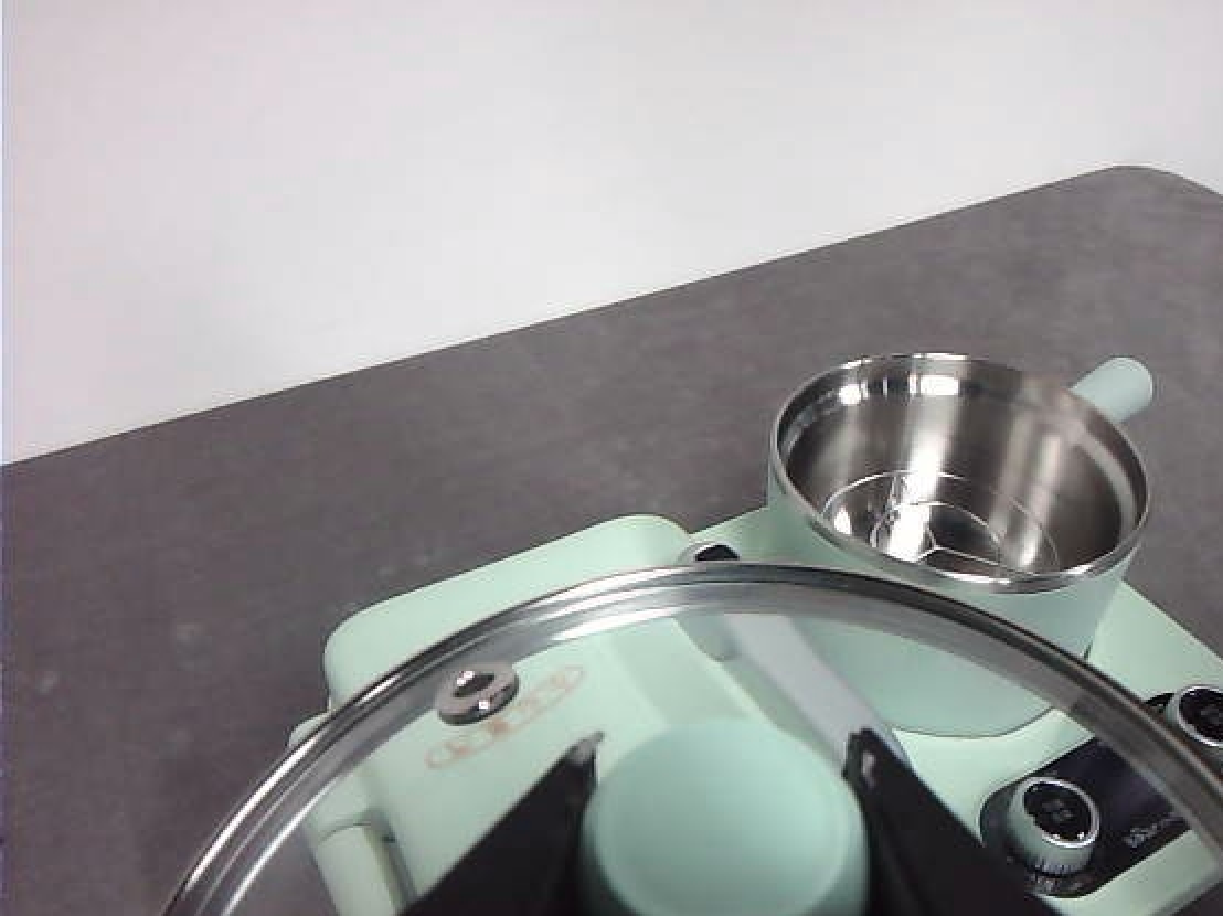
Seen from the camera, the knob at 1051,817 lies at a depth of 15 inches.
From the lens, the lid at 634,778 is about 4 inches away.
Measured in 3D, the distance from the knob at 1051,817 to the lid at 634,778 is 12 inches.
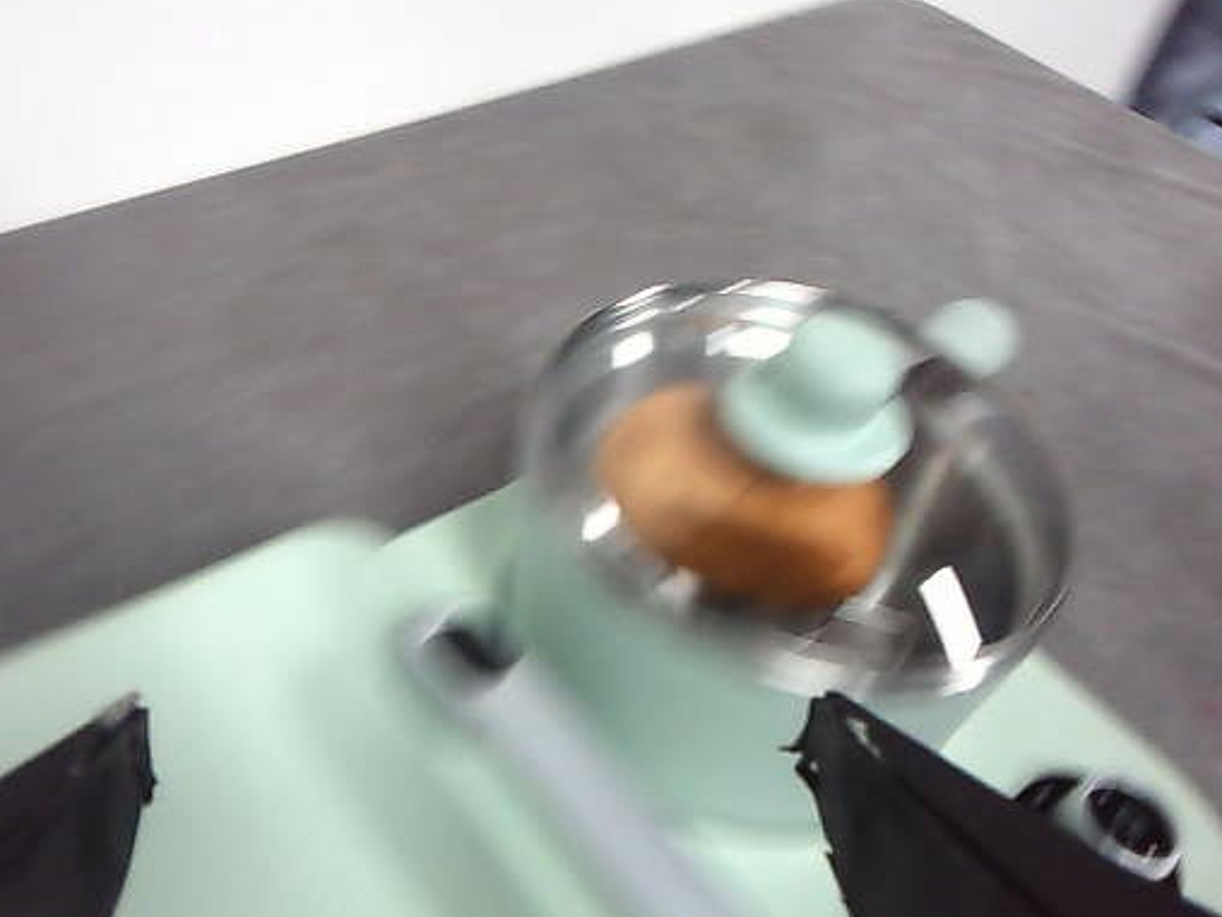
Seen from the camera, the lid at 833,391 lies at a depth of 12 inches.
